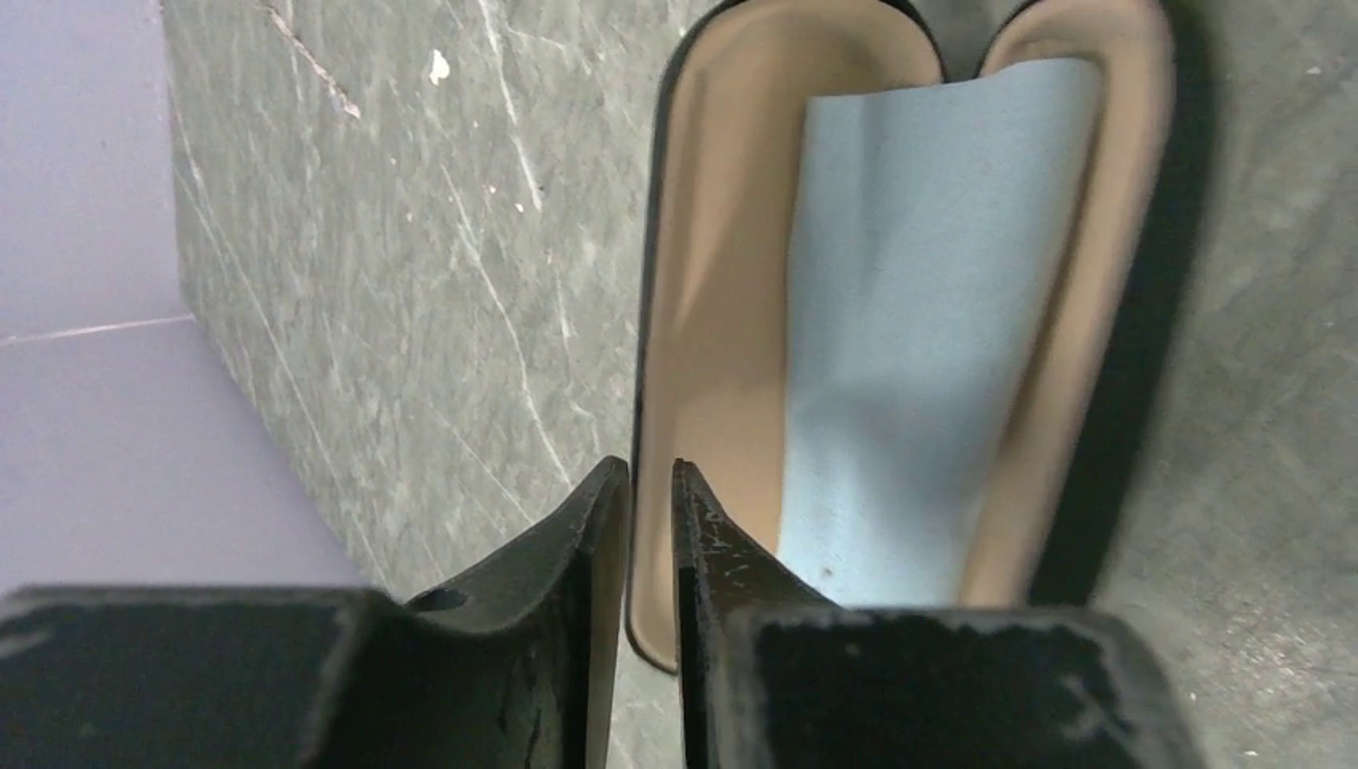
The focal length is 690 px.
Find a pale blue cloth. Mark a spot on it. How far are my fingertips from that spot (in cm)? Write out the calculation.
Where the fingertips would meet: pixel (648, 470), depth ≈ 14.9 cm
Pale blue cloth: pixel (939, 322), depth ≈ 13.5 cm
Forward = object depth - fingertip depth = 13.5 - 14.9 = -1.4 cm
Right of the fingertips ≈ 5.7 cm
Down from the fingertips ≈ -3.0 cm
Straight-line distance = sqrt(forward^2 + right^2 + down^2) = sqrt((-1.4)^2 + 5.7^2 + (-3.0)^2) = 6.6 cm
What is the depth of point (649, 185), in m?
0.197
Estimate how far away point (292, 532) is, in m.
0.466
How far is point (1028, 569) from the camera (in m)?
0.146
